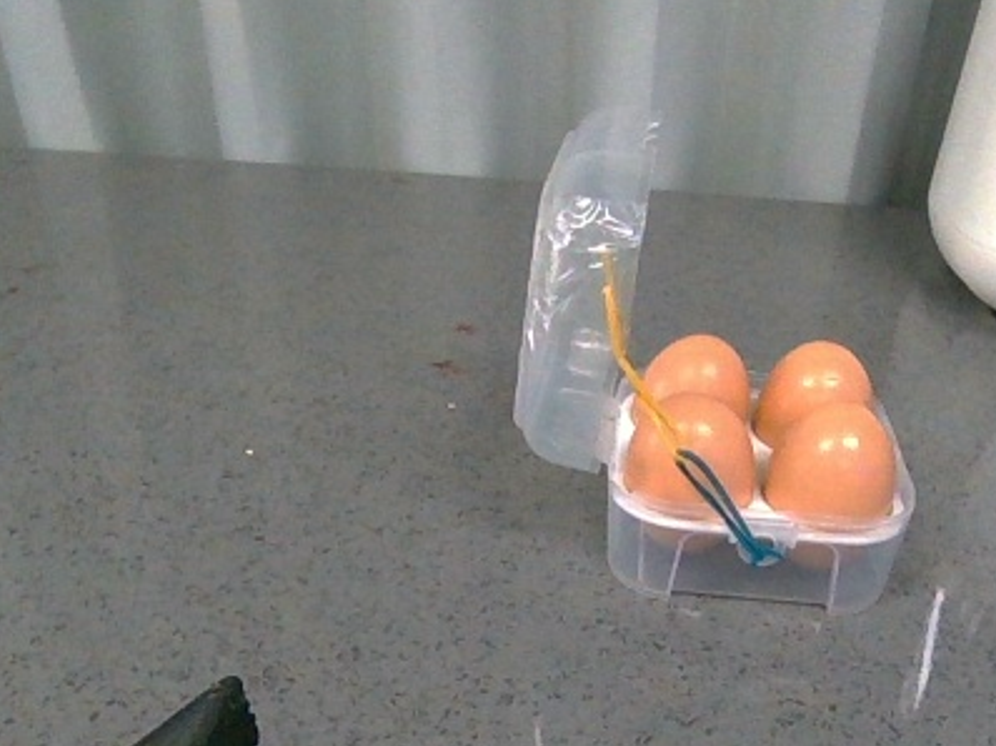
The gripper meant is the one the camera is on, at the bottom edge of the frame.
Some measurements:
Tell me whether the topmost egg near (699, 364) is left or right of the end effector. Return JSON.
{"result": "right"}
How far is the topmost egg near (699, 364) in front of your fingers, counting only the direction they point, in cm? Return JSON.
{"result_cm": 25.2}
